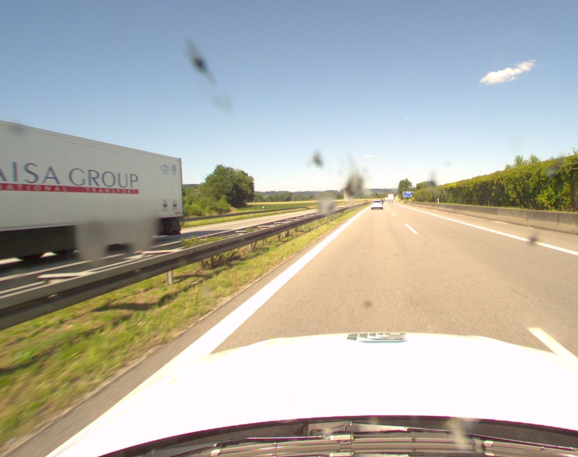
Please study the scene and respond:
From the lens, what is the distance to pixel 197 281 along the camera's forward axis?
300 inches

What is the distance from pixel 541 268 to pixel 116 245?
47.3 feet

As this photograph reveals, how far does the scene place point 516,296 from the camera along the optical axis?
5.17m

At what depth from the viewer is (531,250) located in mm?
9173

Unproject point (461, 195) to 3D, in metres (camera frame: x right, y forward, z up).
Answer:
(20.43, 39.12, 3.65)

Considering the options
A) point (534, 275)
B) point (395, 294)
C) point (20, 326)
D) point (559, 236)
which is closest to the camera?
point (20, 326)

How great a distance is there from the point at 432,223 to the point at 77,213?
1699 cm

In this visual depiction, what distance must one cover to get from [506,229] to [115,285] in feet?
51.9

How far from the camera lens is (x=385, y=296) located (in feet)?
19.3

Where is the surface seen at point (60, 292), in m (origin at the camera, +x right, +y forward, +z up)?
(-2.69, 5.31, -0.74)

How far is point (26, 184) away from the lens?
12.0 metres

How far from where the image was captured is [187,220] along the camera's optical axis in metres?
20.8

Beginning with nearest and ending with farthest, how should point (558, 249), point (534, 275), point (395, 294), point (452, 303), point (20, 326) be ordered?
point (20, 326) → point (452, 303) → point (395, 294) → point (534, 275) → point (558, 249)

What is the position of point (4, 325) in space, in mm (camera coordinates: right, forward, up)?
(-2444, 4023, -831)

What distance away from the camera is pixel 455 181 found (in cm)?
4178

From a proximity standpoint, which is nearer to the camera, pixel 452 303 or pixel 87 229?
pixel 452 303

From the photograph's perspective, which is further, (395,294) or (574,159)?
(574,159)

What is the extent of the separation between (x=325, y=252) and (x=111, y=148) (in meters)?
9.33

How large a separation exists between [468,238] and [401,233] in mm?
3530

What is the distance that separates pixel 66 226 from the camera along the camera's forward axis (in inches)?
519

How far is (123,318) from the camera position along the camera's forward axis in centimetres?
561

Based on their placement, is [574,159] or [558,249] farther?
[574,159]

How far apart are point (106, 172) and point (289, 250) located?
7.98 m
